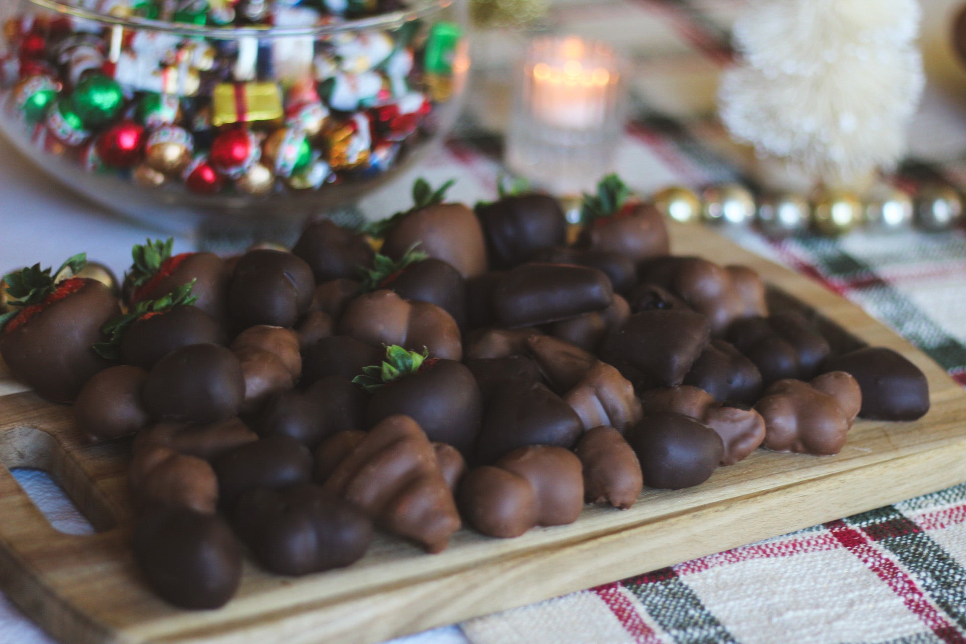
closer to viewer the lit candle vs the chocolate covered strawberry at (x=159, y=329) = the chocolate covered strawberry
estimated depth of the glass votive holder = 68cm
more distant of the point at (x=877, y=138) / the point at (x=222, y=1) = the point at (x=877, y=138)
